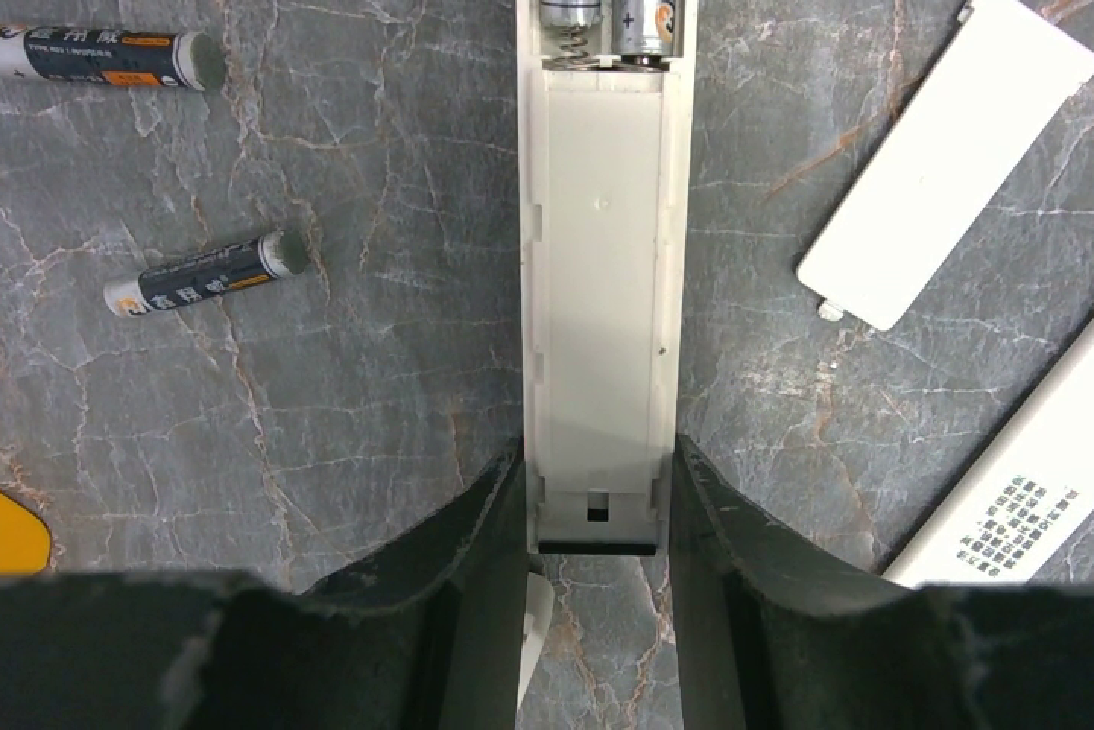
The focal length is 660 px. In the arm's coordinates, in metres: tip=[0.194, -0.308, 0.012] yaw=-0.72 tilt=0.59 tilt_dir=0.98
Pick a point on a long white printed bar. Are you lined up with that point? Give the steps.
Long white printed bar: pixel (1011, 69)
Going straight down, the gripper lands at: (599, 449)
Gap right in the picture ≈ 0.077 m
Gap up in the picture ≈ 0.078 m
Picture right, in the arm's axes = (cos(yaw), sin(yaw)) = (cos(-0.72), sin(-0.72)) = (0.752, -0.659)
Picture up, in the arm's axes = (-sin(yaw), cos(yaw)) = (0.659, 0.752)
Move = gap right × picture right + gap up × picture up = 0.077 × (0.752, -0.659) + 0.078 × (0.659, 0.752) = (0.109, 0.008) m
Target = tip + move = (0.194, -0.308) + (0.109, 0.008) = (0.303, -0.300) m
Distance to move = √(0.109² + 0.008²) = 0.109 m
Lined up (within 0.02 m)? 0.109 ≥ 0.02, so no
